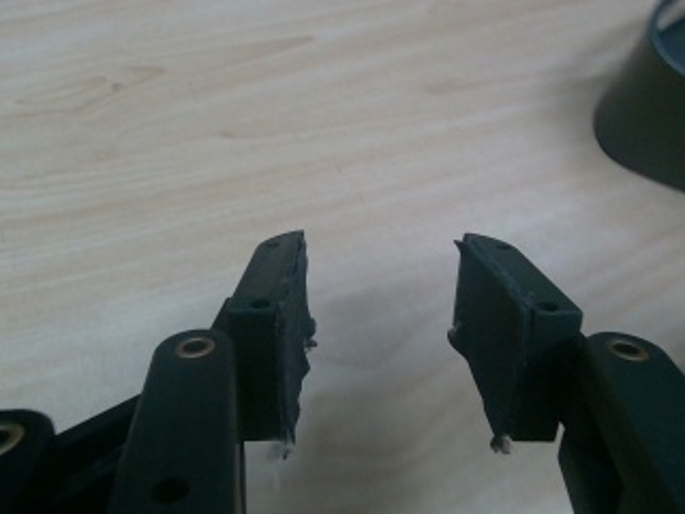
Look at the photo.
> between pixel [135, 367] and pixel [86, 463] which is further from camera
pixel [135, 367]
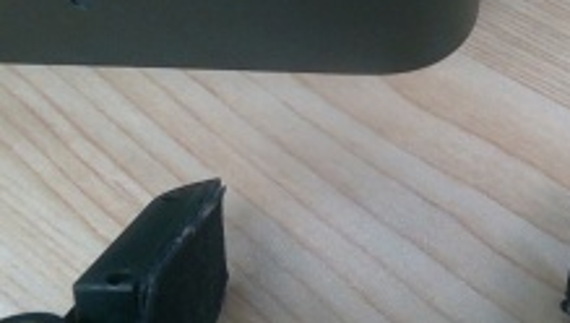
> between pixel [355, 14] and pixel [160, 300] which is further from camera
pixel [355, 14]
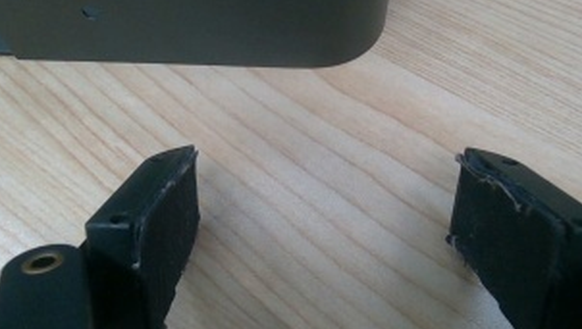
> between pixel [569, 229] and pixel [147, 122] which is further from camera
pixel [147, 122]
